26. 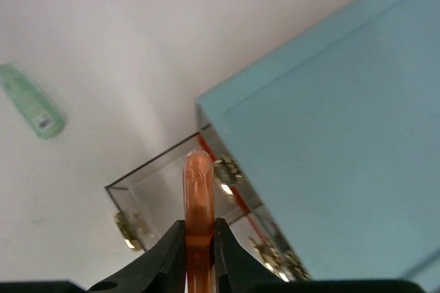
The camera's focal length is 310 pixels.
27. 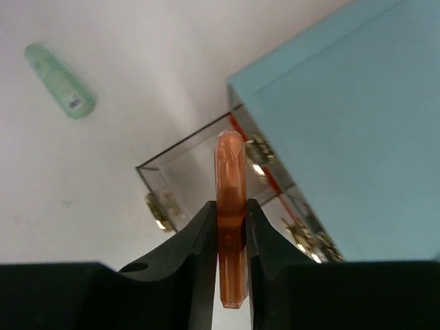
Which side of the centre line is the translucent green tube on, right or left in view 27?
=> Left
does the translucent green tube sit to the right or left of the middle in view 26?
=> Left
